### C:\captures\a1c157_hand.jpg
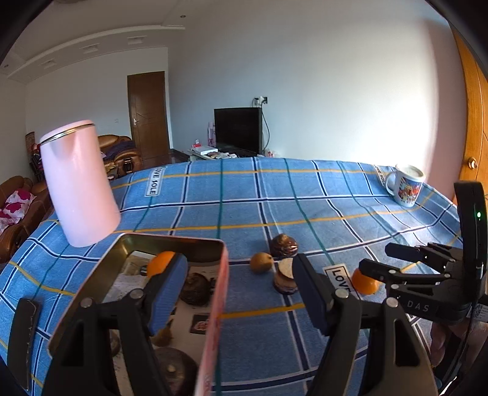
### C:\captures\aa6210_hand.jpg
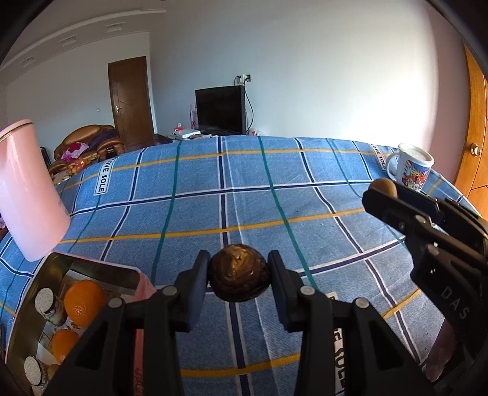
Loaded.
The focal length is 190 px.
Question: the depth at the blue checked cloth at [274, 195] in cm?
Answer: About 28.1cm

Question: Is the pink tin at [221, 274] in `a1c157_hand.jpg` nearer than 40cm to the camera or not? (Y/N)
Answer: Y

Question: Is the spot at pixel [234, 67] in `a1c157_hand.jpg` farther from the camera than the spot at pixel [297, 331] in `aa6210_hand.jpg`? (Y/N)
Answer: Y

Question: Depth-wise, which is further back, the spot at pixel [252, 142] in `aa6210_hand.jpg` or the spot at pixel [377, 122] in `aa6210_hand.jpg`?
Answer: The spot at pixel [377, 122] in `aa6210_hand.jpg`

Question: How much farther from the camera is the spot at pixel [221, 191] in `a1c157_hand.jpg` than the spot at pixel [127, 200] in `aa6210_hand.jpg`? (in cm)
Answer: 11.7cm

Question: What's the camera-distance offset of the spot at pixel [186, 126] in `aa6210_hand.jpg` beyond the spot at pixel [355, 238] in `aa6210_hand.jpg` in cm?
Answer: About 237.2cm

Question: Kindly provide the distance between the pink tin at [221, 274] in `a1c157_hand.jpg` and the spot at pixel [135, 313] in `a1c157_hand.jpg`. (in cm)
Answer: About 11.4cm

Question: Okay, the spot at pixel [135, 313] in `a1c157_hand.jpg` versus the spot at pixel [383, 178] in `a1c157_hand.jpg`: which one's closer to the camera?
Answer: The spot at pixel [135, 313] in `a1c157_hand.jpg`

